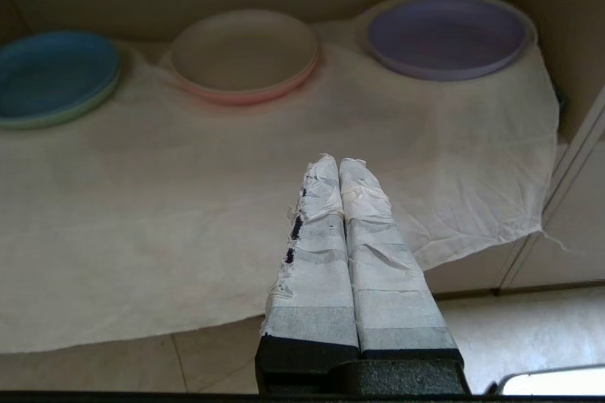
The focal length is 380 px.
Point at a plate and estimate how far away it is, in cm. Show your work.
Position in the image: (447, 35)
Edges: (358, 40), (534, 33)
Apparent span = sqrt((534 - 358)^2 + (40 - 33)^2) = 176 px
Actual span ≈ 23.1 cm
Distance from the camera = focal length * actual span / apparent span = 380 * 23.1 / 176 = 49.9 cm
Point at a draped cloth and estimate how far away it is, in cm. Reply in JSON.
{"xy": [162, 213], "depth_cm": 44.2}
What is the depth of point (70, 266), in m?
0.439
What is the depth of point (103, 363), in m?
0.771
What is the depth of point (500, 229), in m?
0.481
